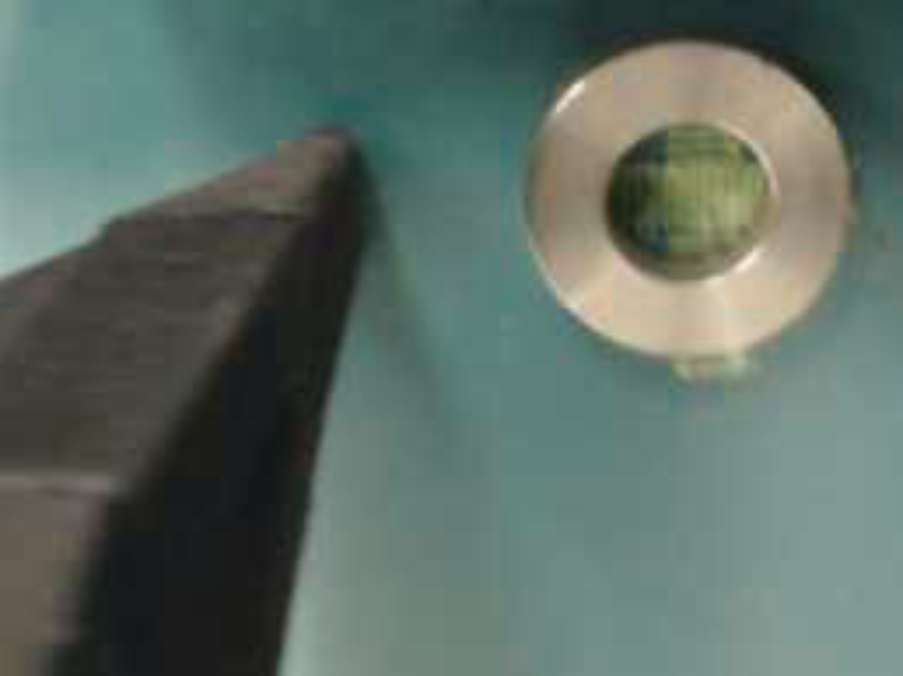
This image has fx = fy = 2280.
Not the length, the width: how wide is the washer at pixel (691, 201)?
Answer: ~2.4 centimetres
